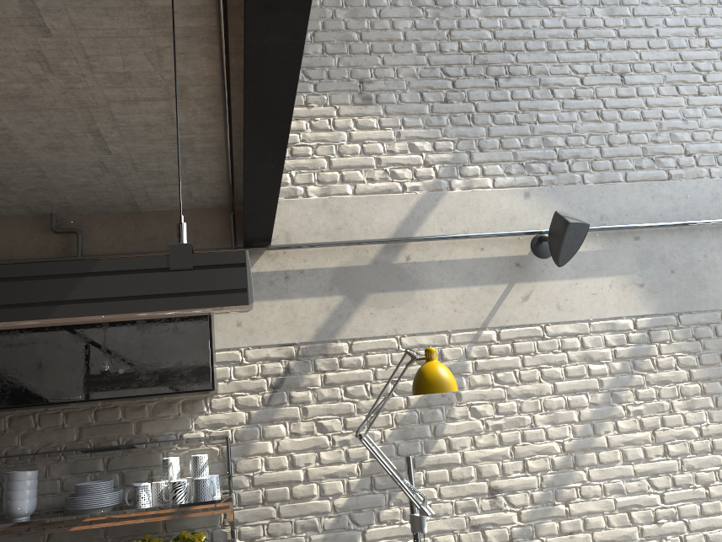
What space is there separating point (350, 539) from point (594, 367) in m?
1.60

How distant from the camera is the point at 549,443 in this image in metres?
4.02

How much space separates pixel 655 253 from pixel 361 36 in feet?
6.95

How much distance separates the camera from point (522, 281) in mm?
4161

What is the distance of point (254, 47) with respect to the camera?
1771 mm

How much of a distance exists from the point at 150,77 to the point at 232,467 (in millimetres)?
2112

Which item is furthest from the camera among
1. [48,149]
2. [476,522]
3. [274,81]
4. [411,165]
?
[411,165]

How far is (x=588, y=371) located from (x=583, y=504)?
69cm

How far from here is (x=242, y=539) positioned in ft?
12.1

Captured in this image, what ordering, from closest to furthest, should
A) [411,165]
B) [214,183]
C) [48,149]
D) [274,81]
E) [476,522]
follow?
[274,81] < [48,149] < [214,183] < [476,522] < [411,165]

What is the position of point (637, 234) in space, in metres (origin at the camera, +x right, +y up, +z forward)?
(1.60, 0.21, 4.32)

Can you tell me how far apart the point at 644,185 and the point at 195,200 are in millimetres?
2593

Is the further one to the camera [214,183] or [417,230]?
[417,230]

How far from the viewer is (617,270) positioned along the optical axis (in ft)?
14.0

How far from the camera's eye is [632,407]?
163 inches

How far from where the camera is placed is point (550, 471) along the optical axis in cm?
400

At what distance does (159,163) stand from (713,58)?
11.5 feet

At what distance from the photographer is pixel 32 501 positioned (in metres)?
3.42

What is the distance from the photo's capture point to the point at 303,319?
12.9ft

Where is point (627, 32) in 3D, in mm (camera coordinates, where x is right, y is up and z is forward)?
(1653, 1480, 4563)

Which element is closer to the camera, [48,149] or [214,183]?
[48,149]

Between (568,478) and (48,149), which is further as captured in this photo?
(568,478)

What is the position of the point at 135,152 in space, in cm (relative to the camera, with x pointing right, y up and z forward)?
(-93, 48, 304)
